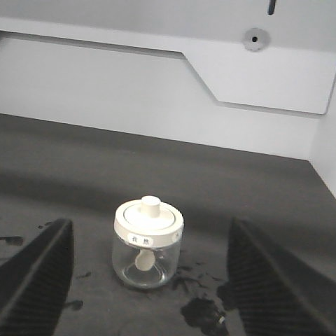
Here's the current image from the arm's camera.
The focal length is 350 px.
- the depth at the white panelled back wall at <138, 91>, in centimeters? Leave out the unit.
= 92.3
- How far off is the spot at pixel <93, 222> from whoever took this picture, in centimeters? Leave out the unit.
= 52.6
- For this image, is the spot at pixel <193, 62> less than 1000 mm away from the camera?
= Yes.
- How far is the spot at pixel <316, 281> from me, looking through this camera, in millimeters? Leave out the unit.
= 81
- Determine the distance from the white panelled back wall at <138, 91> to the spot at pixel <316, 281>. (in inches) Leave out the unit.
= 34.7
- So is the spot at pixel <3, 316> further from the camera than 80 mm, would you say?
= No.
